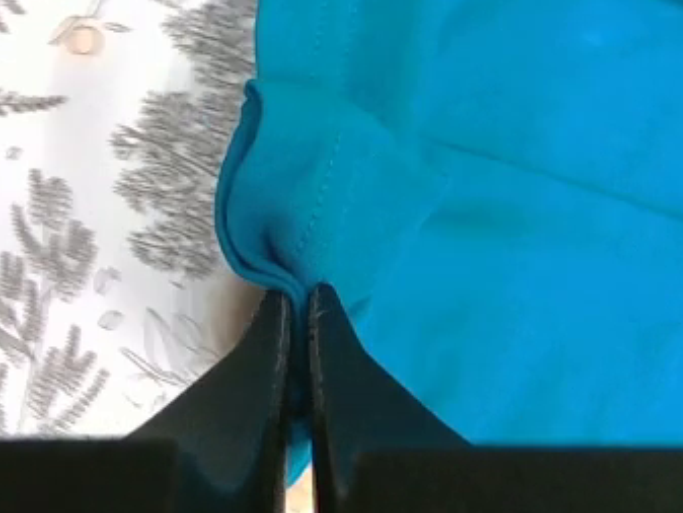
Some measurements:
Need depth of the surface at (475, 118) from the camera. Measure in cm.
around 21.6 cm
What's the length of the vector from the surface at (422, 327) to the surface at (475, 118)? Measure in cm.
around 5.8 cm
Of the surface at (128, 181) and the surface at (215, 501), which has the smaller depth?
the surface at (215, 501)
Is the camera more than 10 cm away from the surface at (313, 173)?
yes
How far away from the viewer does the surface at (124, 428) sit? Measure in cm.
around 21.1 cm
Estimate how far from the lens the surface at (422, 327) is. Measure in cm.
around 21.6 cm
